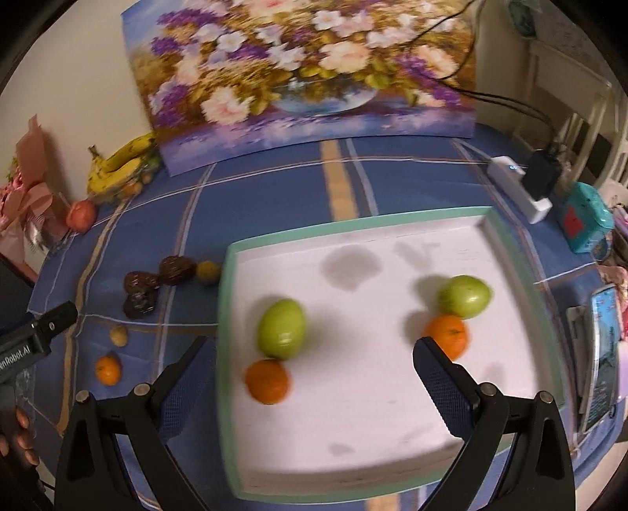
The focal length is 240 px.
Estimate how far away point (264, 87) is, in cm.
28.7
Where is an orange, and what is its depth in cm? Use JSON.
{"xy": [267, 380], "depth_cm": 15.7}
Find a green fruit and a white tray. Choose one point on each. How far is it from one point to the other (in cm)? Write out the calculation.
Green fruit: at (282, 325), depth ≈ 17.1 cm
White tray: at (358, 428), depth ≈ 15.4 cm
Gap in the image plane ≈ 10.0 cm
Depth gap = 17.1 - 15.4 = 1.7 cm
Distance = sqrt(gap in the image plane^2 + depth gap^2) = sqrt(10.0^2 + 1.7^2) = 10.1 cm
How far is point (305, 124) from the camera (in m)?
0.336
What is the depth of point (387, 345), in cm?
18.5
